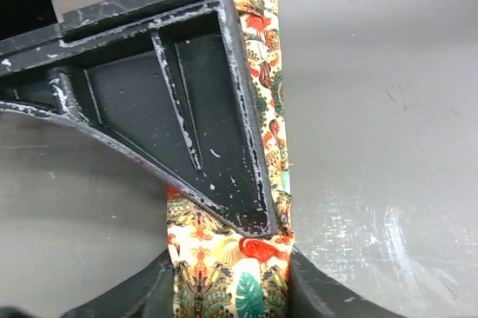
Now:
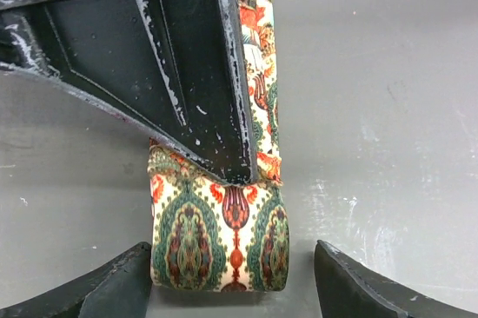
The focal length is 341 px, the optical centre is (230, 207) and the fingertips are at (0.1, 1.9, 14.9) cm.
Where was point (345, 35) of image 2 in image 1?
[345, 51]
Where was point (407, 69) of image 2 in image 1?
[402, 76]
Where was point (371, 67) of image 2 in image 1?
[369, 75]
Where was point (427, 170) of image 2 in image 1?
[428, 159]
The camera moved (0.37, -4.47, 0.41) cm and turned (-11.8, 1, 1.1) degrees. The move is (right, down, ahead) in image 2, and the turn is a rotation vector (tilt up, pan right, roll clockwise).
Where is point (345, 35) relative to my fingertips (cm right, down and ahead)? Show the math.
In image 1: (345, 51)
Lens distortion: small
With the camera's turn undone = (345, 51) rotated by (11.8, -1, -1.1) degrees = (349, -45)
Disparity in y = -45 - 35 = -80 px
Pixels from centre = -45 - 207 = -252 px
Depth = (focal length × move down - pixels from centre × move ahead) / disparity = (341 × (-4.47) - (-252) × 0.41) / (-80) = (-1524.27 - (-103.32)) / (-80) = -1420.95 / (-80) = 17.8 cm
Right of the camera ≈ 6.1 cm
Down from the camera ≈ -9.1 cm
Offset = (right, down, depth) - fingertips = (6.1, -9.1, 17.8) - (0.1, 1.9, 14.9) = (6.0, -11.0, 2.9) cm
Would closing now pinch that exact spot? no
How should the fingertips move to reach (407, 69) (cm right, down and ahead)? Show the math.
In image 1: (402, 76)
Lens distortion: small
With the camera's turn undone = (402, 76) rotated by (11.8, -1, -1.1) degrees = (410, -15)
Disparity in y = -15 - 69 = -84 px
Pixels from centre = -15 - 207 = -222 px
Depth = (focal length × move down - pixels from centre × move ahead) / disparity = (341 × (-4.47) - (-222) × 0.41) / (-84) = (-1524.27 - (-91.02)) / (-84) = -1433.25 / (-84) = 17.1 cm
Right of the camera = (x - centre x) × depth / focal length = (407 - 230) × 17.1 / 341 = 8.9 cm
Down from the camera = (y - centre y) × depth / focal length = (69 - 207) × 17.1 / 341 = -6.9 cm
Offset = (right, down, depth) - fingertips = (8.9, -6.9, 17.1) - (0.1, 1.9, 14.9) = (8.8, -8.8, 2.2) cm
Would closing now pinch that exact spot? no
